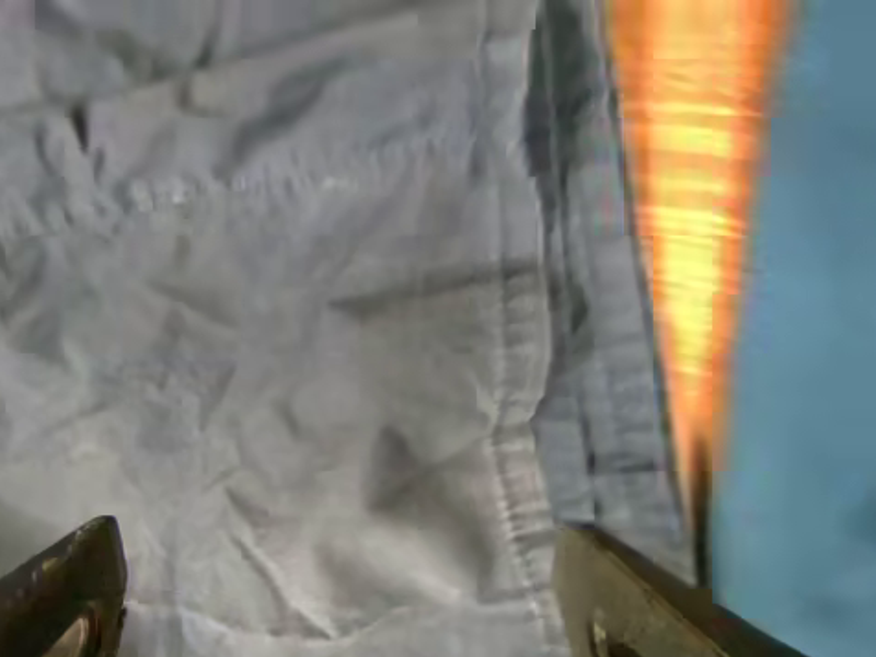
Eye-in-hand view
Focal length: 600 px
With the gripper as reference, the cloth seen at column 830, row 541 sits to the right.
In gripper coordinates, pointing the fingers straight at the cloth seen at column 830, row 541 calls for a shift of 0.12 m to the right and 0.04 m down.
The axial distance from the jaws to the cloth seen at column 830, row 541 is 0.04 m.
